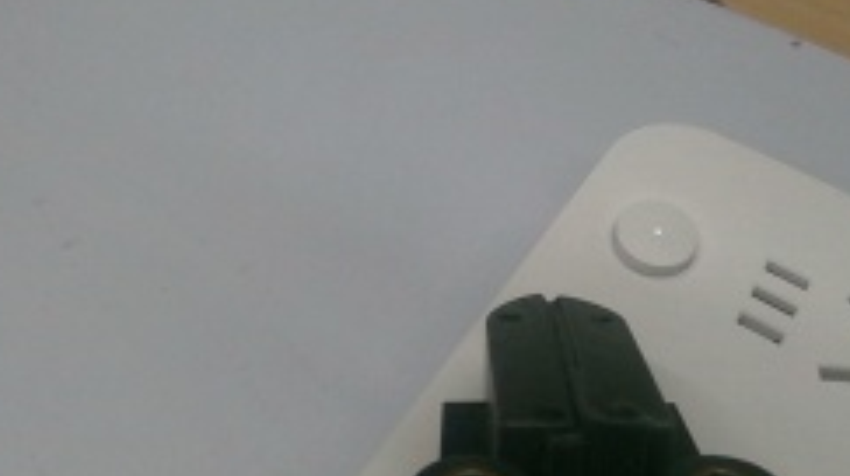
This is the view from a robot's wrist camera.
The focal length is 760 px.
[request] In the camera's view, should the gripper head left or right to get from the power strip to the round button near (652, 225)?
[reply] left
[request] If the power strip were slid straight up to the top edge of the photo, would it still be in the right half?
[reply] yes
